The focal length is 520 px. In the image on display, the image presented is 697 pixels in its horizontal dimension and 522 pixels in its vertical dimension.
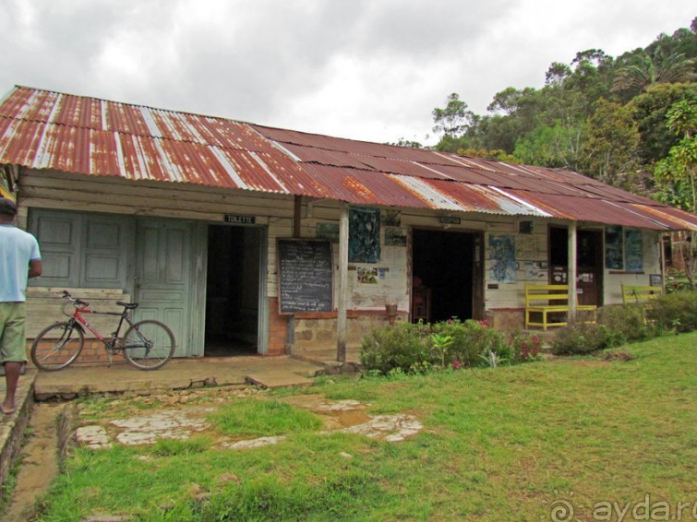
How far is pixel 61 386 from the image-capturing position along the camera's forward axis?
584 centimetres

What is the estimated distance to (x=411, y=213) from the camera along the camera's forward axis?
10024mm

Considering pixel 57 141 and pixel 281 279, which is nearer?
pixel 57 141

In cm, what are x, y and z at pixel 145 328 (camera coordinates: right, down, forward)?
(-294, 98, 752)

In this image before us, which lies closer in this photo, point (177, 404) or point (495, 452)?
point (495, 452)

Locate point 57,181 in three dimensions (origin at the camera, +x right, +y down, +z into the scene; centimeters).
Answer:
(-401, -110, 716)

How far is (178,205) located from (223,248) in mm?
4690

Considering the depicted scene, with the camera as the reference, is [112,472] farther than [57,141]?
No

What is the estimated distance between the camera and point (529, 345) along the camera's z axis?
793 centimetres

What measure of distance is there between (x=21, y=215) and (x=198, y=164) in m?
2.44

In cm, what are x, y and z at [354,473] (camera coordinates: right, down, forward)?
(4, 139, 341)

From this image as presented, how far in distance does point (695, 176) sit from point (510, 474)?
46.2 ft

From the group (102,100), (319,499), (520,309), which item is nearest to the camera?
(319,499)

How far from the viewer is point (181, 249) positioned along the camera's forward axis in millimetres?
8083

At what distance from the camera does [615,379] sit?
6.28 m

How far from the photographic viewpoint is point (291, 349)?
8.56m

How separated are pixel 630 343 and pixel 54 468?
843cm

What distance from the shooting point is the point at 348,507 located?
3126mm

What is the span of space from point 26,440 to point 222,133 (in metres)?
6.21

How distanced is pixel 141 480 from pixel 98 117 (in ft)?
22.0

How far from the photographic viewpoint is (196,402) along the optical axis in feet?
19.0

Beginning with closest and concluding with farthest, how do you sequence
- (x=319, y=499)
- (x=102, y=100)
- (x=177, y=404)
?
(x=319, y=499)
(x=177, y=404)
(x=102, y=100)

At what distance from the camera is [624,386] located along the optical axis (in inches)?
233
